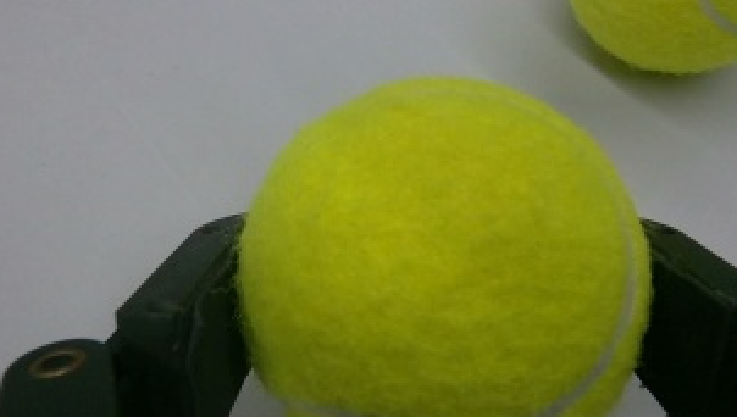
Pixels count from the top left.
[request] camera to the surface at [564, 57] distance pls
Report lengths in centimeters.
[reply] About 15.7 centimeters.
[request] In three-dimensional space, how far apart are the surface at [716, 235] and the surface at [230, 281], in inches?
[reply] 4.7 inches
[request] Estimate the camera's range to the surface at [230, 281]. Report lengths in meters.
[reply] 0.081 meters.
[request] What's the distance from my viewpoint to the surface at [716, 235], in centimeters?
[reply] The camera is 13.0 centimeters from the surface at [716, 235].
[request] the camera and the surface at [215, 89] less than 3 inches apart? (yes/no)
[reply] No
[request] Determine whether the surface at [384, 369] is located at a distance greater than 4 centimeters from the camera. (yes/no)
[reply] Yes
